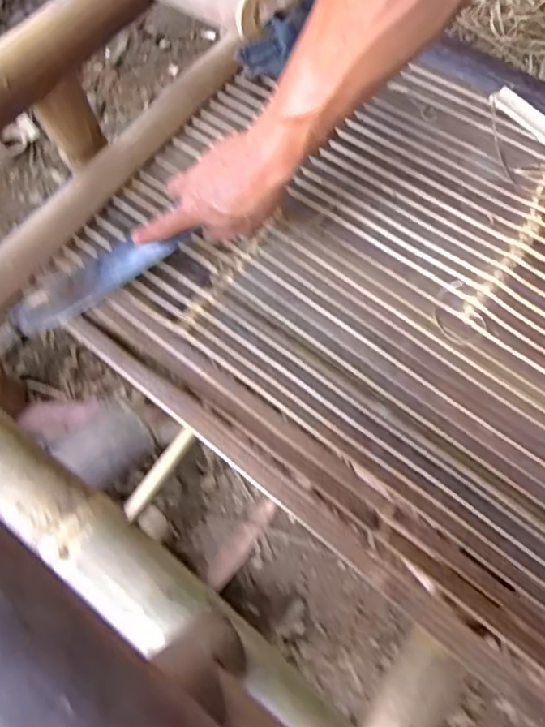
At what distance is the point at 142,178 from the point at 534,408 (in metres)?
0.444

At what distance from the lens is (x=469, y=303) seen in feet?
1.814

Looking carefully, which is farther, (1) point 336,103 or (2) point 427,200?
(2) point 427,200

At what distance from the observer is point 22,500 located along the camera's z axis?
51.8 cm

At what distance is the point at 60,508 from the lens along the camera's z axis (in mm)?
520

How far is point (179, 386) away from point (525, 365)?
0.307m

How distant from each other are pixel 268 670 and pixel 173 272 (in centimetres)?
32.6

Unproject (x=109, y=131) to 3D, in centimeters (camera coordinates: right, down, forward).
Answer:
(-29.0, -42.2, 102.1)

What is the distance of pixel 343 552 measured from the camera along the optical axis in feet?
1.604

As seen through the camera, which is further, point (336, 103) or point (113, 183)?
point (113, 183)

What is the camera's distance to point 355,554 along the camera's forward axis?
0.487 m

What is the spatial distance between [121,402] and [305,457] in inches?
12.55

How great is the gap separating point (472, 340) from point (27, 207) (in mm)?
752

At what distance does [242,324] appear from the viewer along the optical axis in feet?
1.875

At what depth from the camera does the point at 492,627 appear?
0.488m

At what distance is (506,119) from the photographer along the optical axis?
60.9cm

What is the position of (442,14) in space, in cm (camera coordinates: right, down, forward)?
(9.9, -20.3, 30.5)

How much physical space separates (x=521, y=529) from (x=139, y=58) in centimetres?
99.0

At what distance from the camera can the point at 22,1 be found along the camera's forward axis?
107.7cm

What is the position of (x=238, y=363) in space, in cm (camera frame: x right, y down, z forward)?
(-2.8, -0.9, 56.3)
